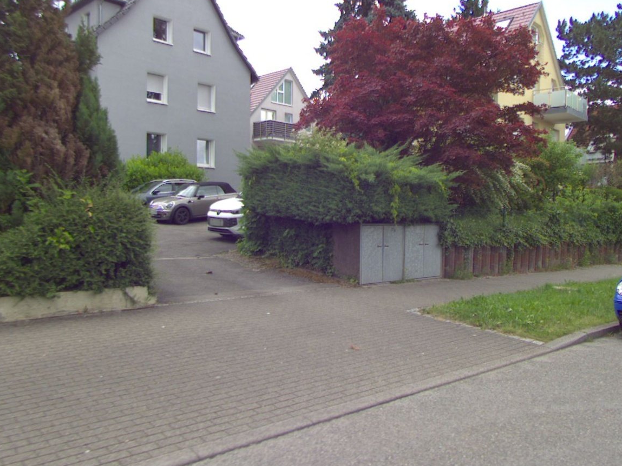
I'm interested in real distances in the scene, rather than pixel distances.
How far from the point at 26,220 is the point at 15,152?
0.99 metres

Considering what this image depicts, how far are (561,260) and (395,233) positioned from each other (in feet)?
25.1

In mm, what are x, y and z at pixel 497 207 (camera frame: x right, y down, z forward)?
(5921, -794, 17271)

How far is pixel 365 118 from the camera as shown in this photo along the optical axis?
43.9 feet

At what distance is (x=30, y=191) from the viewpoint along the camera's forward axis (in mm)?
7699

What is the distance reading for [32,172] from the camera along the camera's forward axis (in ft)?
25.0

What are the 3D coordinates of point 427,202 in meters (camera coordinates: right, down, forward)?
(2.48, -0.63, 11.55)

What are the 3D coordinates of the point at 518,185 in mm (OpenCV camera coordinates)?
(7194, -1610, 18923)

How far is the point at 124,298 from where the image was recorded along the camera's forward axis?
7.73 metres

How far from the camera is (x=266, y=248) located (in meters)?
13.3

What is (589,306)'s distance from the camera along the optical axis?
8.85 metres

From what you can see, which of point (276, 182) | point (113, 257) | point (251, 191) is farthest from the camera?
point (251, 191)

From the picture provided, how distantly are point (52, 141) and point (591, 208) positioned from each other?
16803 millimetres

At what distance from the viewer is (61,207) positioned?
23.8ft

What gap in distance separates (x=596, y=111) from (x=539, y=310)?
30673mm

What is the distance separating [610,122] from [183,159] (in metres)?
25.8

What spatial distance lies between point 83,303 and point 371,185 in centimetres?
563

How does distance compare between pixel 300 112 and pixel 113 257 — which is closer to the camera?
pixel 113 257

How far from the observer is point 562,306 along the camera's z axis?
8.91m

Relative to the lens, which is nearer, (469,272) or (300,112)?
(469,272)

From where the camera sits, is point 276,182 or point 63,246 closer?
point 63,246

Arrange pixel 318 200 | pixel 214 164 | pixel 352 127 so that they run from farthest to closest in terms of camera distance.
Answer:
pixel 214 164, pixel 352 127, pixel 318 200

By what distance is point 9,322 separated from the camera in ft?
21.7
